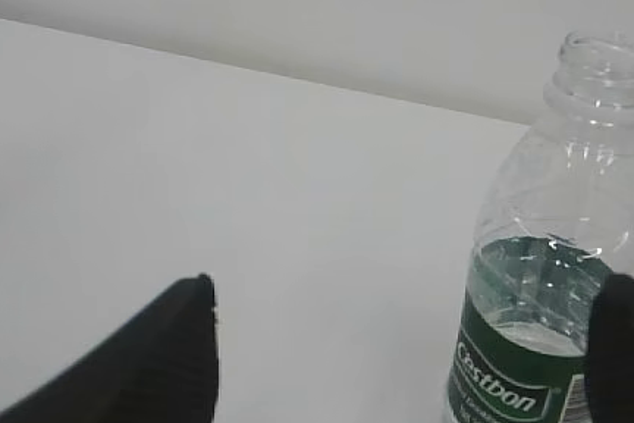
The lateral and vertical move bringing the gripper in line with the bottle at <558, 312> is 5 cm to the right and 6 cm down.
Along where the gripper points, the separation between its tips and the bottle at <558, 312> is 8 cm.
